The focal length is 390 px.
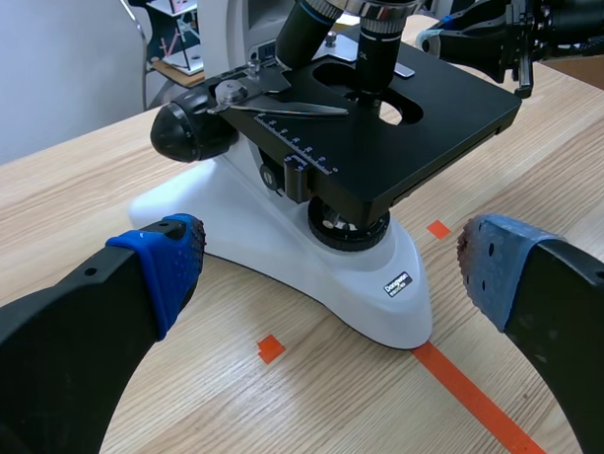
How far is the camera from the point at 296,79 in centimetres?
24.0

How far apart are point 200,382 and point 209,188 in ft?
0.56

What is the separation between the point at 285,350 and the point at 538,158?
0.40 meters

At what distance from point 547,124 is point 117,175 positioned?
569 millimetres

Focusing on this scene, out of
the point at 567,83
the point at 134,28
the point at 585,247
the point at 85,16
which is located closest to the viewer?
the point at 585,247

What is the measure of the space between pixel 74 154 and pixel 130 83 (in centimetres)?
101.7

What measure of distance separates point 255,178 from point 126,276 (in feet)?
0.81

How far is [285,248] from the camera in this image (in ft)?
1.06

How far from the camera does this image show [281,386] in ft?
0.98

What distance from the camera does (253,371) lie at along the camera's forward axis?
0.31m

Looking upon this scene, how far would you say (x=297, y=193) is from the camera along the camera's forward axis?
0.20 meters

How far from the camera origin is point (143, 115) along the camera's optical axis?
542mm

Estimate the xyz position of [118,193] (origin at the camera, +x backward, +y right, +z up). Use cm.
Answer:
(-43.9, -20.8, 3.7)

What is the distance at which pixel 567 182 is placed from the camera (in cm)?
45.9

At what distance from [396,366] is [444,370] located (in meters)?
0.04

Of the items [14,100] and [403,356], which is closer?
[403,356]

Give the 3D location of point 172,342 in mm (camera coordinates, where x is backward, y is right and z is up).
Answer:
(-320, -108, -97)

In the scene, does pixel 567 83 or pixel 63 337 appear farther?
pixel 567 83

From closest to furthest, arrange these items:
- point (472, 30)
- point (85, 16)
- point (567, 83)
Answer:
point (472, 30)
point (567, 83)
point (85, 16)

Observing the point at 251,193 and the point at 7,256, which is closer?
the point at 251,193

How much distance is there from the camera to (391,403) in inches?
11.49

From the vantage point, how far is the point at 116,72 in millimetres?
1303

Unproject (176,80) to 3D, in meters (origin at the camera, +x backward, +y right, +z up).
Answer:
(-1.126, -0.362, 0.424)
